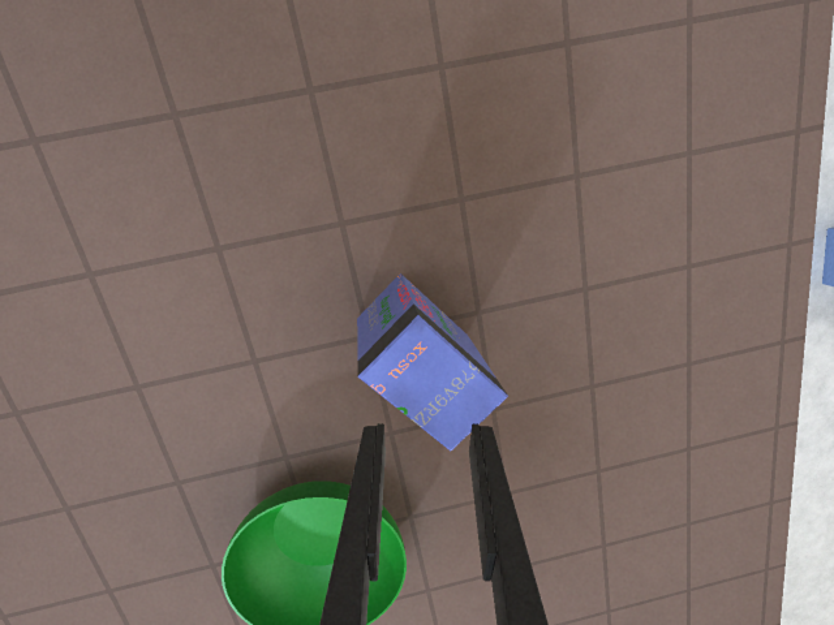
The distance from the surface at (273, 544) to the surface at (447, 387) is 14.6cm.
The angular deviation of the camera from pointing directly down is 19°.
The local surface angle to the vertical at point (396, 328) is 1°.
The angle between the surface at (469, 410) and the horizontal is 0°.
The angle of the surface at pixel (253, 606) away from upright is 10°.
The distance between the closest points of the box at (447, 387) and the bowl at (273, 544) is 5.5cm.
